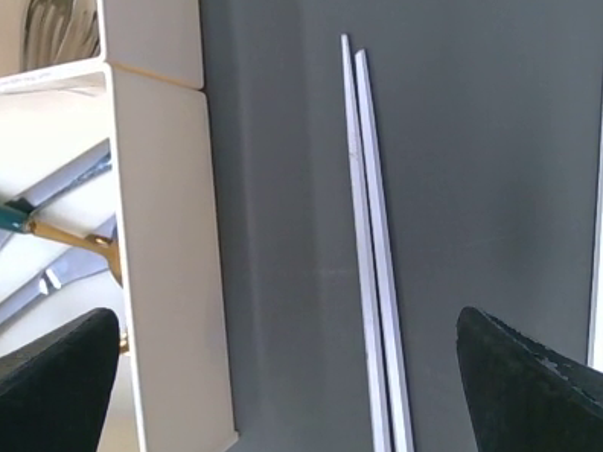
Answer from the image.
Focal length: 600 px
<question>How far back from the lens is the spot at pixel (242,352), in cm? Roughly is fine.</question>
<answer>28</answer>
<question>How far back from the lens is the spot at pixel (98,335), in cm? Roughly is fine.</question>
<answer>13</answer>
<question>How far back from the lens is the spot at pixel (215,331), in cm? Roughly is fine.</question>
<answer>27</answer>
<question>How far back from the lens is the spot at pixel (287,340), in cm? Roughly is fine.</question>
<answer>27</answer>
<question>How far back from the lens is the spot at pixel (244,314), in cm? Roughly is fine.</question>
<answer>28</answer>
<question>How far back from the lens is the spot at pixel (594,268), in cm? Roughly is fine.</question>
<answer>22</answer>
